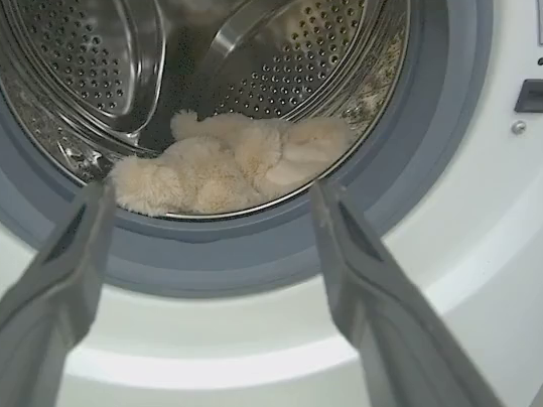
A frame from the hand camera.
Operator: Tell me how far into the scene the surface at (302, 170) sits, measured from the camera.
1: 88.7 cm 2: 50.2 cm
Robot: 2: 50.2 cm
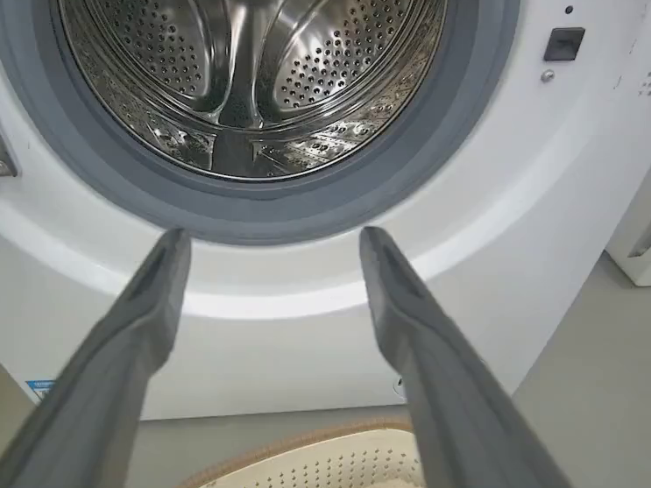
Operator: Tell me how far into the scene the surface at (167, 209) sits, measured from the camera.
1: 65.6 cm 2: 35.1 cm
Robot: 2: 35.1 cm
